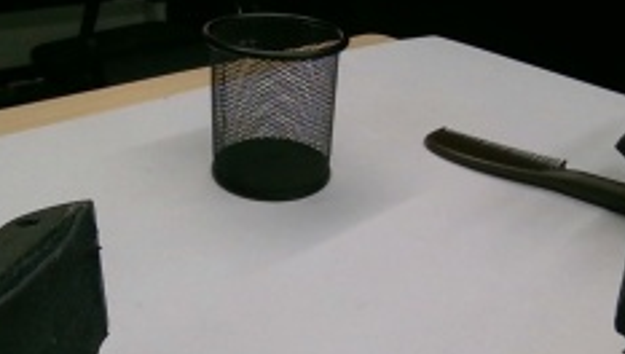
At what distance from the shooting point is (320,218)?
36.8cm

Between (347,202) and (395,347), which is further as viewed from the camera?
(347,202)

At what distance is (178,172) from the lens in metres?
0.409

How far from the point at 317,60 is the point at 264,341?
0.535 ft

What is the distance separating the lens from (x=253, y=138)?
36.1 centimetres

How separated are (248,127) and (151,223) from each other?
82 mm

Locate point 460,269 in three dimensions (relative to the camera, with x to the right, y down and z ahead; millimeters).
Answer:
(85, 53, 330)

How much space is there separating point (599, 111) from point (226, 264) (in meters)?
0.427

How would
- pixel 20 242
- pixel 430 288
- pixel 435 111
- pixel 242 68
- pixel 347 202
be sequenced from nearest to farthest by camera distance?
pixel 20 242 → pixel 430 288 → pixel 242 68 → pixel 347 202 → pixel 435 111

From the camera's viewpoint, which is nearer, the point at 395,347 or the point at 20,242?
the point at 20,242

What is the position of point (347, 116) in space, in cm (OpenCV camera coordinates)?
(3.1, -5.2, 51.4)

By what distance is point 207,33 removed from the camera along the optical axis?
35.6 cm

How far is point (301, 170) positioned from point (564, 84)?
390mm

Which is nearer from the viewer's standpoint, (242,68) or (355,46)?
(242,68)

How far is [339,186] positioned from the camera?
1.332ft

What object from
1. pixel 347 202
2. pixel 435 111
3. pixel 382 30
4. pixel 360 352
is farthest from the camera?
pixel 382 30

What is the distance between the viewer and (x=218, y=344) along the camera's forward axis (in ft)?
0.879

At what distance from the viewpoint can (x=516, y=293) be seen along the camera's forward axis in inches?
12.35

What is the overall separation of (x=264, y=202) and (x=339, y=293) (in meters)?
0.099

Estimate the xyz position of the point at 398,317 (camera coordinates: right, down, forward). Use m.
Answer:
(0.044, 0.072, 0.292)

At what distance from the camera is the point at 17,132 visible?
1.600ft

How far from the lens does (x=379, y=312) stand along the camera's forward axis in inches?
11.55

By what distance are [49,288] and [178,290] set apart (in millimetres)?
228
